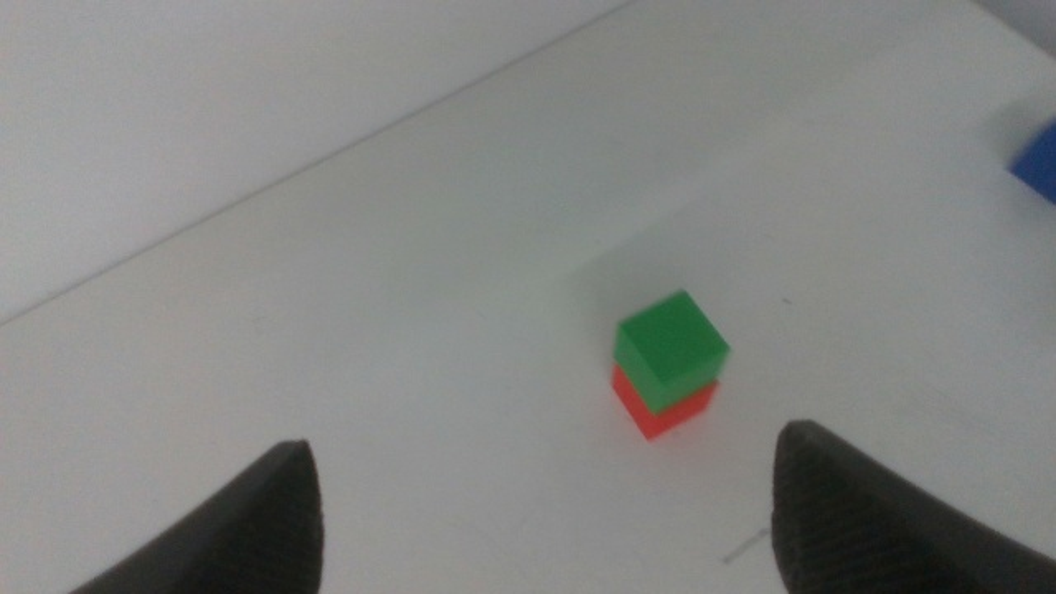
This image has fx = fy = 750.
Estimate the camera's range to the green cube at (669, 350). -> 43.9 cm
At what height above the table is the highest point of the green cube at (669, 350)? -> 11.9 cm
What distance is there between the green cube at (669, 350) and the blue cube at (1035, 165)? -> 36.3 cm
